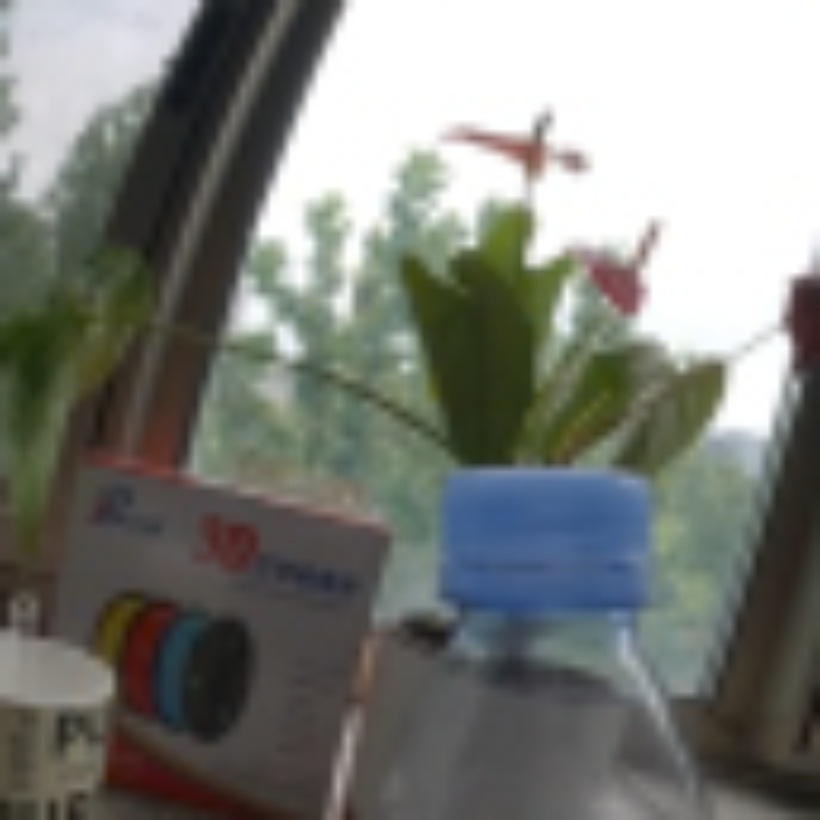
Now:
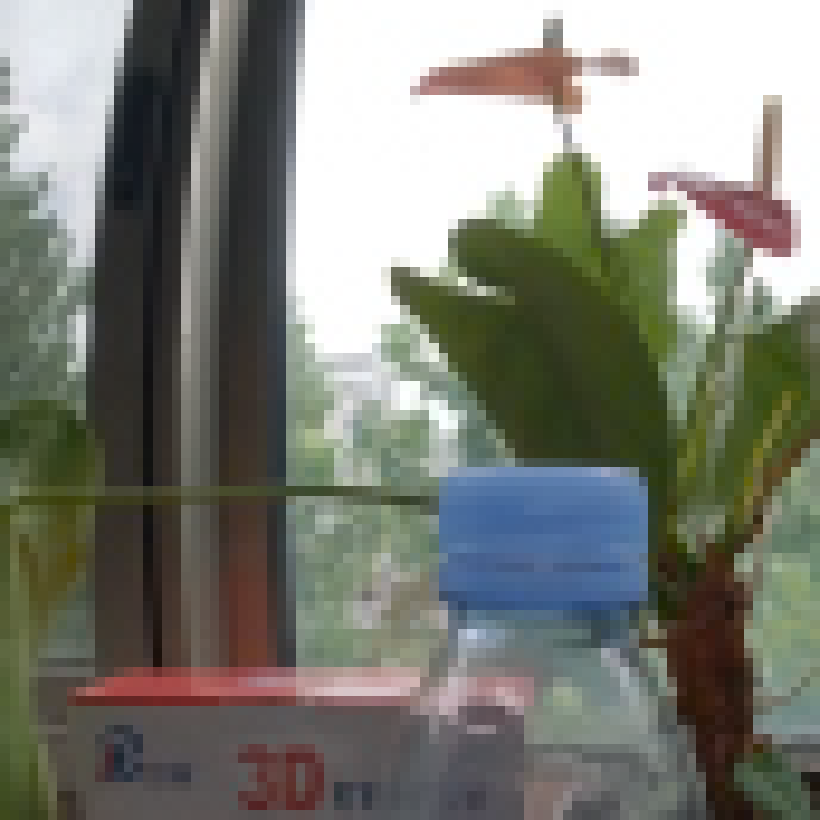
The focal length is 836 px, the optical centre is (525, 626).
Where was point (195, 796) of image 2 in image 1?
[159, 544]
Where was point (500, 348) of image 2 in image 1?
[449, 319]
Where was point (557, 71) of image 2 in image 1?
[536, 151]
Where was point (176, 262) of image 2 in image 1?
[201, 165]
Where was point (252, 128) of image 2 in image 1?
[284, 74]
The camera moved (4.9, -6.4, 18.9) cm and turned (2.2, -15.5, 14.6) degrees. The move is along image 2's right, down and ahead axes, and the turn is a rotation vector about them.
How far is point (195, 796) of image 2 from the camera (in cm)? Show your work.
Match in image 1: (159, 544)
Lens distortion: too large to triangulate
Depth ~ 33.9 cm
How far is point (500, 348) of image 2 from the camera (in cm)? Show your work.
Match in image 1: (449, 319)
Lens distortion: too large to triangulate
Depth ~ 27.7 cm
